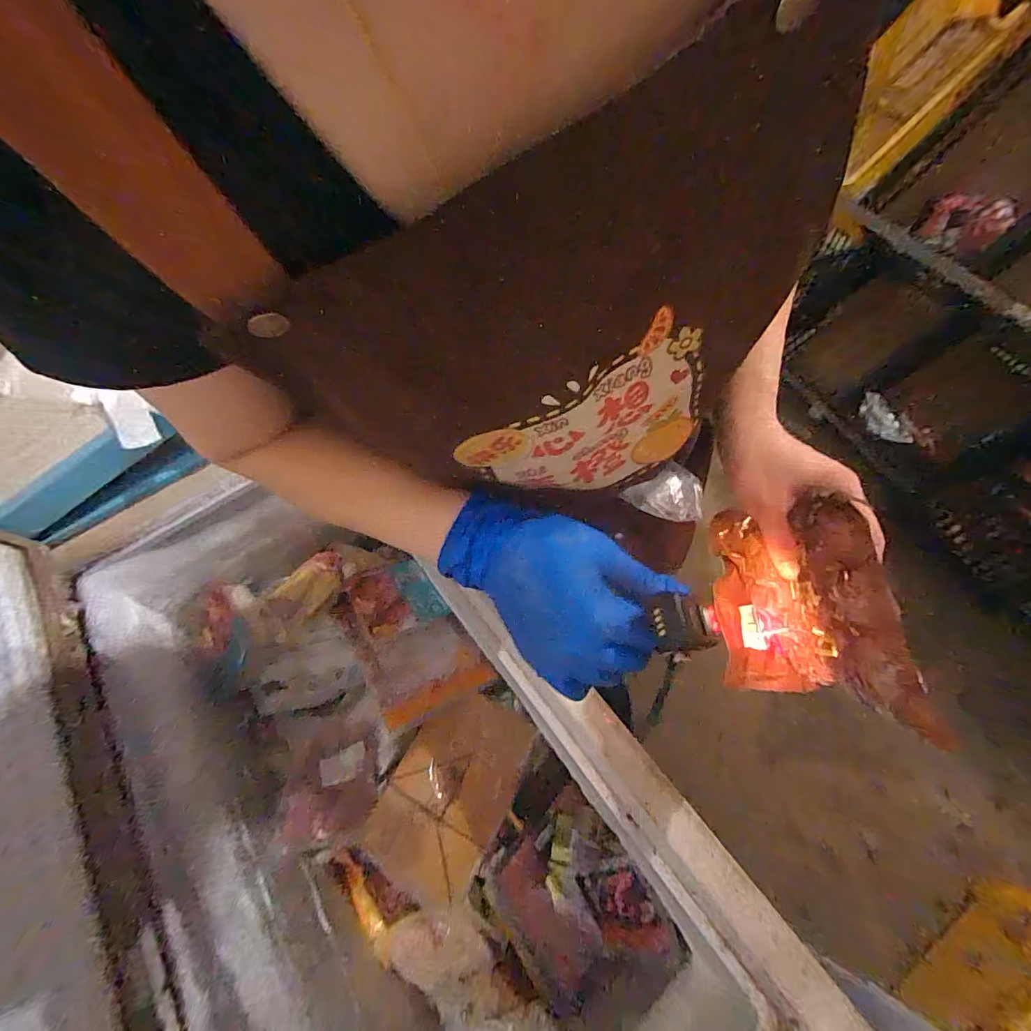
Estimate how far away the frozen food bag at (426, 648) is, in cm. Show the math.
Endpoints: (363, 565), (443, 707)
Real span ≈ 26.8 cm
Span in the image = √((443 − 363)² + (707 − 565)²) = 163 px
Focal length ≈ 450 px
Depth = focal length × real span ÷ span in the image = 450 × 26.8 ÷ 163 = 74.0 cm
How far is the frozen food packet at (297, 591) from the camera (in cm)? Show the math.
Endpoints: (263, 612), (338, 555)
Real span ≈ 14.9 cm
Span in the image = √((338 − 263)² + (612 − 555)²) = 94 px
Depth = focal length × real span ÷ span in the image = 450 × 14.9 ÷ 94 = 71.3 cm
